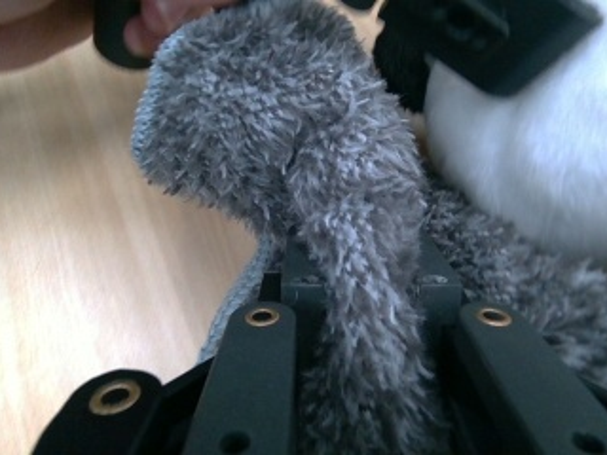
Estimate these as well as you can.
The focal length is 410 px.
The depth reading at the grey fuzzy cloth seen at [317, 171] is 8.7 centimeters.
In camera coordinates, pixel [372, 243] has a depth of 8.0 centimeters.
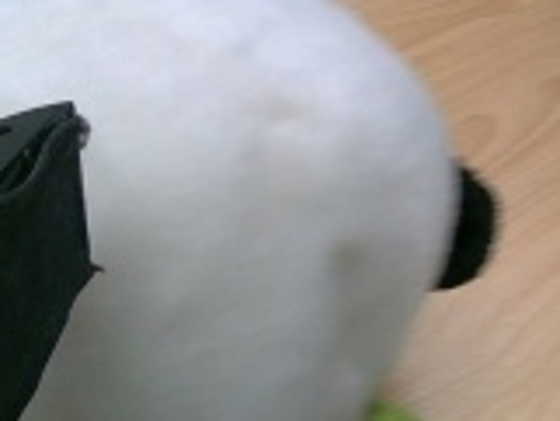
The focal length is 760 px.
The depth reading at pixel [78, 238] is 9.6 centimeters.
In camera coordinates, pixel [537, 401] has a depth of 21.9 centimeters.
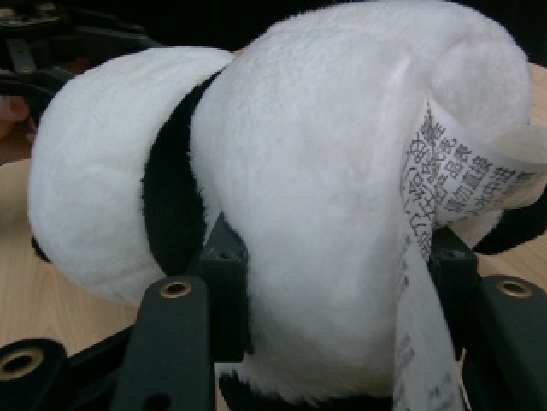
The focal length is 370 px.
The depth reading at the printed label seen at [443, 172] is 6.8 centimeters.
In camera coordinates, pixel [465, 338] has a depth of 7.3 centimeters.
